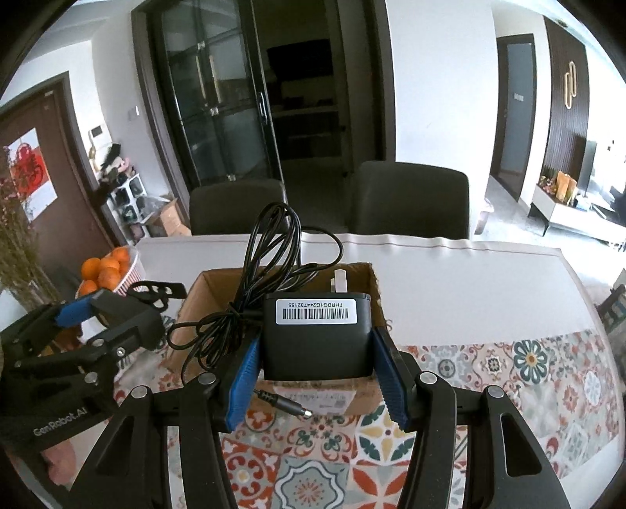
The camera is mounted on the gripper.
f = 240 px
distance between the black power adapter near (316, 336) and the cardboard box near (355, 396)	14 cm
estimated width of the black power adapter	5 cm
the black power adapter depth estimate	10 cm
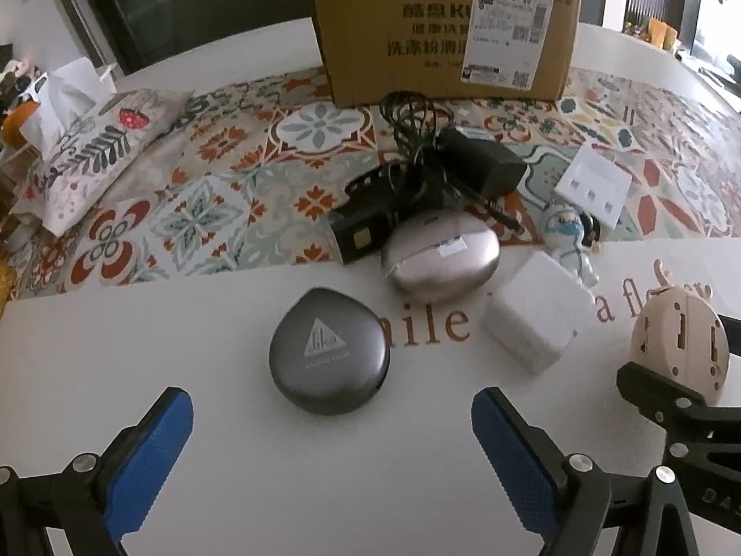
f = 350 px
distance between the white charger block near (539, 310) and the patterned tile-print runner near (239, 187)	22 cm
the metallic oval case near (441, 254) depth estimate	16 cm
